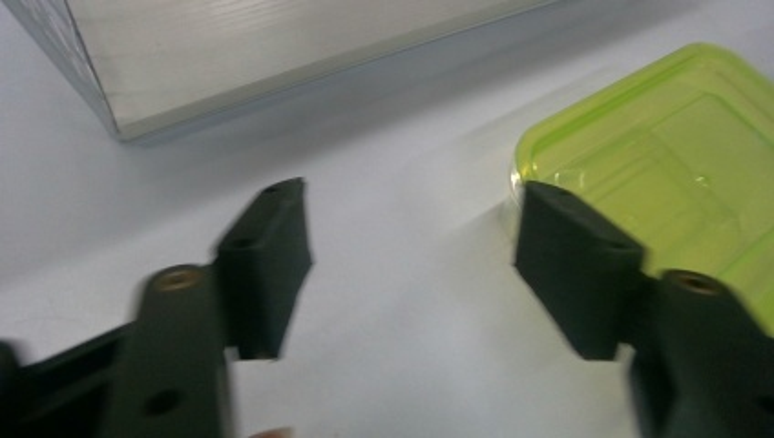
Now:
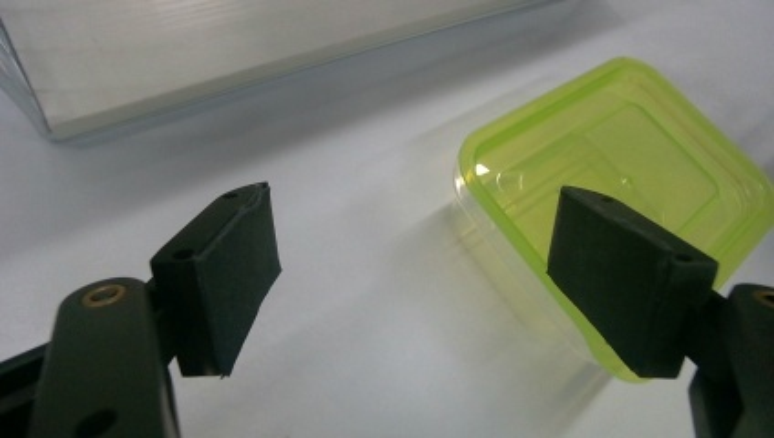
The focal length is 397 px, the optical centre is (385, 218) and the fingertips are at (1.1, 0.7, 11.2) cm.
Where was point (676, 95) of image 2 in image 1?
[765, 83]
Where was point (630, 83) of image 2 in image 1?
[707, 71]
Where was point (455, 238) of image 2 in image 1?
[507, 237]
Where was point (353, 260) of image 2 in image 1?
[401, 258]
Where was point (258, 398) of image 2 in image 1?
[309, 394]
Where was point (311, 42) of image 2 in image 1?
[360, 39]
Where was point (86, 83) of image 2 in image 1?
[151, 85]
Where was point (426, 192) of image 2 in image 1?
[477, 190]
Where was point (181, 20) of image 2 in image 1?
[236, 22]
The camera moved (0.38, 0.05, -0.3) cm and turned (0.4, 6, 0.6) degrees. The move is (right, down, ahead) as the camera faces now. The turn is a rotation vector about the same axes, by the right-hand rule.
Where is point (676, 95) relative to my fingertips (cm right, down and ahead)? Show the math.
Same point in image 1: (765, 83)
Lens distortion: small, but the shift is too small to rely on once the turn is undone
Estimated depth ~ 20.8 cm
Right of the camera ~ 15.5 cm
Down from the camera ~ -6.5 cm
Offset = (right, down, depth) - fingertips = (15.5, -6.5, 20.8) - (1.1, 0.7, 11.2) = (14.4, -7.2, 9.6) cm
Is that point where the fingertips would close? no
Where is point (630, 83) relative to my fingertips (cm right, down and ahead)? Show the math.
Same point in image 1: (707, 71)
Lens distortion: small
Without the rotation = (707, 71) rotated by (-0.4, -6, -0.6) degrees = (641, 82)
Disparity in x = 641 - 630 = 11 px
Pixels from centre = 641 - 385 = 256 px
Depth = (focal length * move right - pixels from centre * move ahead) / disparity = (397 * 0.38 - 256 * (-0.3)) / 11 = (150.86 - (-76.8)) / 11 = 227.66 / 11 = 20.7 cm
Right of the camera ~ 13.0 cm
Down from the camera ~ -7.1 cm
Offset = (right, down, depth) - fingertips = (13.0, -7.1, 20.7) - (1.1, 0.7, 11.2) = (11.9, -7.8, 9.5) cm
Is that point where the fingertips would close? no
